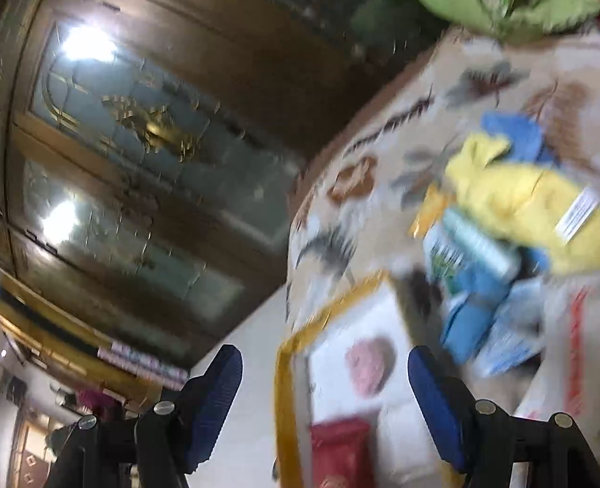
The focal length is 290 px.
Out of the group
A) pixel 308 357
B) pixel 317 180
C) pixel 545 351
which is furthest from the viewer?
pixel 317 180

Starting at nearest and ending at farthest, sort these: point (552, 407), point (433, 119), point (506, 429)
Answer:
point (506, 429) → point (552, 407) → point (433, 119)

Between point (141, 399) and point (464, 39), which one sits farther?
point (141, 399)

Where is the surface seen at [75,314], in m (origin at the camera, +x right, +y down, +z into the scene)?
(-1.989, 0.550, 1.950)

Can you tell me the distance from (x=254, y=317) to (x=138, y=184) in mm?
1005

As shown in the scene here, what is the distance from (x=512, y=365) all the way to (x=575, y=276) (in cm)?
7.6

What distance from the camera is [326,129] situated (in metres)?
1.04

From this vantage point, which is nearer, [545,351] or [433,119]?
[545,351]

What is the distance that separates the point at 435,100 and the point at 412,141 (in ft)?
0.34

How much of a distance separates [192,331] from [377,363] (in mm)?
1982

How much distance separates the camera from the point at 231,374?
0.10 m

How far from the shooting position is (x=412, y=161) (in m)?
0.40

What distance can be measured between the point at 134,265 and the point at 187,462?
5.804ft

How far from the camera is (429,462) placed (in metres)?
0.16

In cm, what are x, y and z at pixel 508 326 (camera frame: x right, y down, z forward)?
(14.5, 5.5, 16.0)

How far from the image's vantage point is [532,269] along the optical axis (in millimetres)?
175

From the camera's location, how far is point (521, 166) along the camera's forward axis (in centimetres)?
16.1

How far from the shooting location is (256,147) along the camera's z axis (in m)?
1.10

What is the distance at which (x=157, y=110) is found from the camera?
38.67 inches

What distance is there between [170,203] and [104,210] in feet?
1.39

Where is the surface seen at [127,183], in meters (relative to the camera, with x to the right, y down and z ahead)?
(-0.816, -0.299, 1.193)

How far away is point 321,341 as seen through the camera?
34.5 centimetres
